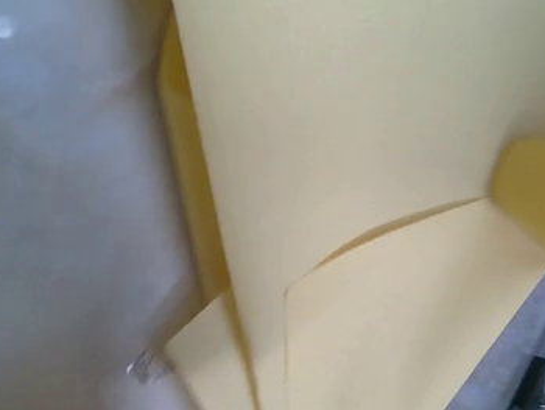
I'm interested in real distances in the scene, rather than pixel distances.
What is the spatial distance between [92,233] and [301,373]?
0.179 ft

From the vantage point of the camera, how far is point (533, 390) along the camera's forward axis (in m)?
0.43

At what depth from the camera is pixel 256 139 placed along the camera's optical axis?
0.336 feet

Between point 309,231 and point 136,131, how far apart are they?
1.47 inches

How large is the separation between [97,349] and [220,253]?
0.090 ft

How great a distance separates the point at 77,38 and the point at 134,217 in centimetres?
2.7

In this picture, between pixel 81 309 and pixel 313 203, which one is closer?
pixel 81 309

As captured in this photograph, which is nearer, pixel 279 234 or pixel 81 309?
pixel 81 309

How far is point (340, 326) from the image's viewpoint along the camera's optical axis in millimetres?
122

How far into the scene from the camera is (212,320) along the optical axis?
0.353 feet

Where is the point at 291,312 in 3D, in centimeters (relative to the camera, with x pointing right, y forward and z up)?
(0.4, 11.4, -2.0)

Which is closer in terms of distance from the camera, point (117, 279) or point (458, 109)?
point (117, 279)

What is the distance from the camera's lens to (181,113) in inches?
3.71

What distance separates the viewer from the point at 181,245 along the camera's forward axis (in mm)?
102

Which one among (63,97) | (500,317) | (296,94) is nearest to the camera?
(63,97)

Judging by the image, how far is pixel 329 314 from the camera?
0.12 meters

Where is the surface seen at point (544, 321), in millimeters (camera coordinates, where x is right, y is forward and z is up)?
(214, 476, -92)

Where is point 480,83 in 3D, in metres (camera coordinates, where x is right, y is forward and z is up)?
(0.043, 0.128, 0.025)

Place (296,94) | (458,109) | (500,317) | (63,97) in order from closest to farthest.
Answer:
(63,97), (296,94), (458,109), (500,317)

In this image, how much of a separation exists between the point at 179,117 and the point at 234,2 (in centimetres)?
2.0

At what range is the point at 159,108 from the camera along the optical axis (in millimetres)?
93

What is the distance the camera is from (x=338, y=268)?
0.12m

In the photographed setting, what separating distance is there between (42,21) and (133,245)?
3.4 cm
